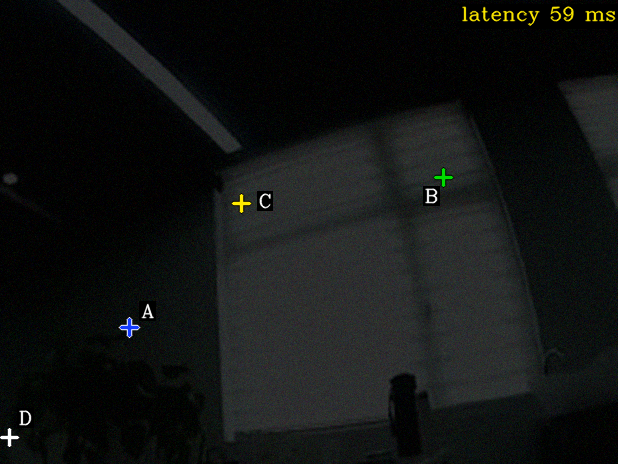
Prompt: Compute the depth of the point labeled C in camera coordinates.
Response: Around 3.03 m

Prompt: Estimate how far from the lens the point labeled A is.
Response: Around 2.85 m

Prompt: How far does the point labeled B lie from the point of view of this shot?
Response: Around 2.58 m

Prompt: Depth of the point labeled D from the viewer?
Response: Around 1.10 m

